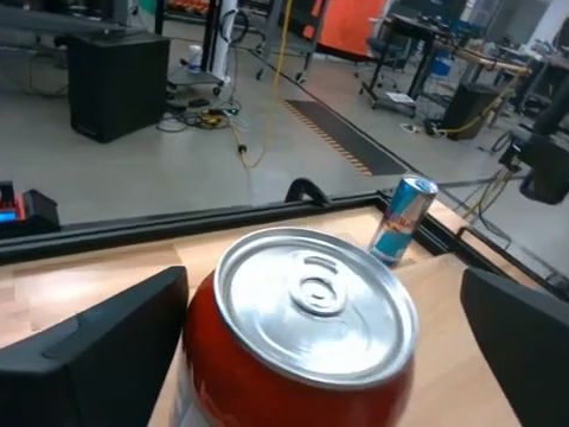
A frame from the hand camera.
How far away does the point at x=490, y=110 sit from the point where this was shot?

445.9 cm

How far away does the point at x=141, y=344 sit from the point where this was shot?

8.0 cm

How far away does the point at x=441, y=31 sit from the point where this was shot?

408.4 cm

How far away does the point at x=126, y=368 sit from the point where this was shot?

7.5 cm

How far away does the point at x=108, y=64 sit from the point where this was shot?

217.6 cm

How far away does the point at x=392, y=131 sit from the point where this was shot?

399.5 cm

